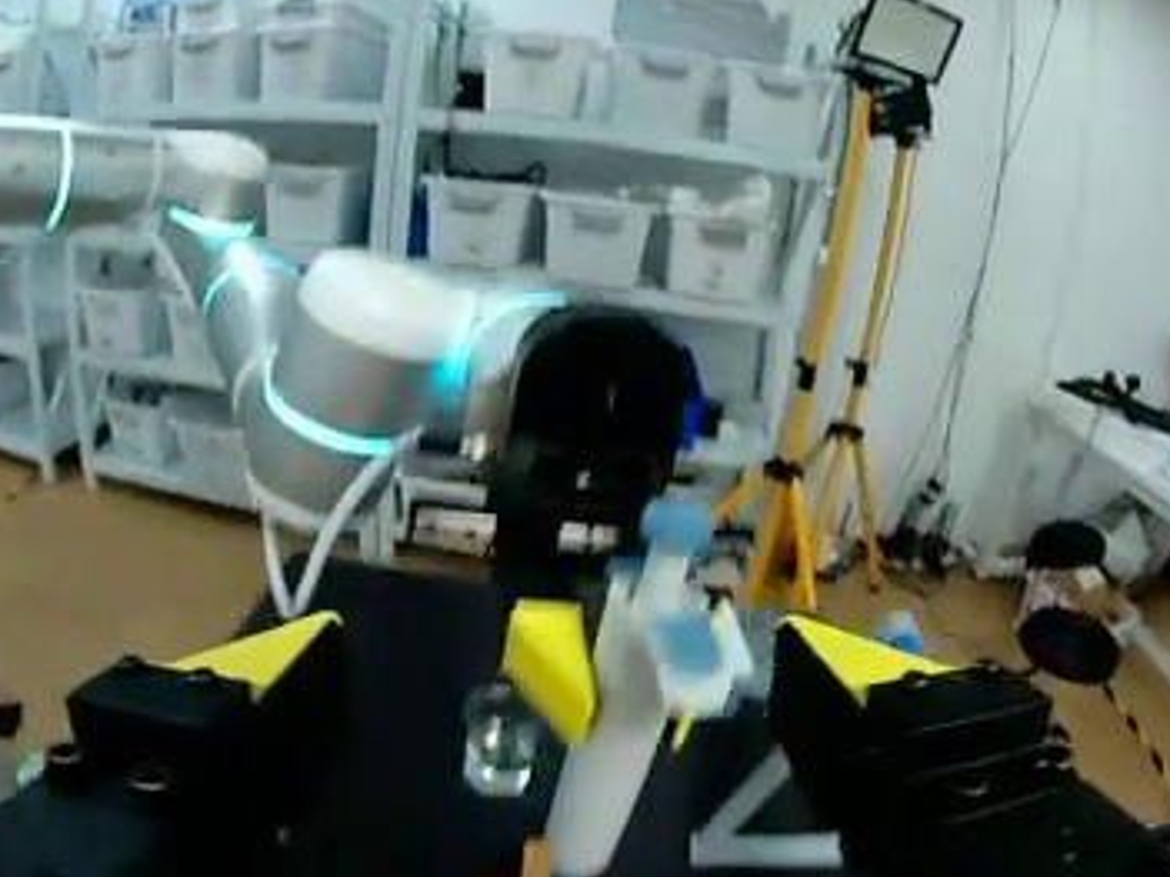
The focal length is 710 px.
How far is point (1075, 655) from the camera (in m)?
1.330
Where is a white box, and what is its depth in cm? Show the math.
Position in the image: (591, 231)
Edges: (549, 233), (645, 247)
Span in pixels = √((645 - 549)² + (247 - 233)²) = 97 px
True span ≈ 24.3 cm
Distance from the camera = focal length × true span / span in pixels = 710 × 24.3 / 97 = 177.9 cm
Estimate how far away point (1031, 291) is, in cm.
228.9
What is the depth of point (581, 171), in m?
2.192
